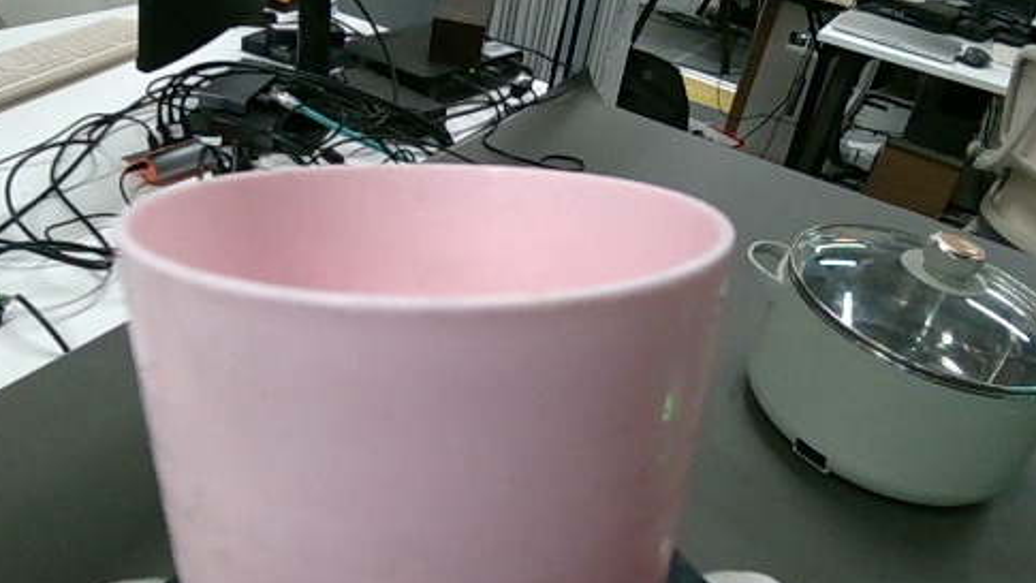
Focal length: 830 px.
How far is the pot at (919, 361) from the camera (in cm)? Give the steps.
True size ≈ 25.8 cm
Edge pixels: (801, 233), (1011, 483)
Apparent size = √((1011 - 801)² + (483 - 233)²) = 326 px
Depth = focal length · true size / apparent size = 830 · 25.8 / 326 = 65.7 cm
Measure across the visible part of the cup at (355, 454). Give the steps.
True size ≈ 6.1 cm
Edge pixels: (154, 454), (691, 454)
Apparent size = 691 - 154 = 537 px
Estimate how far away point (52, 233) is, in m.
0.806
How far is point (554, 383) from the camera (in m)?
0.079
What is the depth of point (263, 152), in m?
0.973
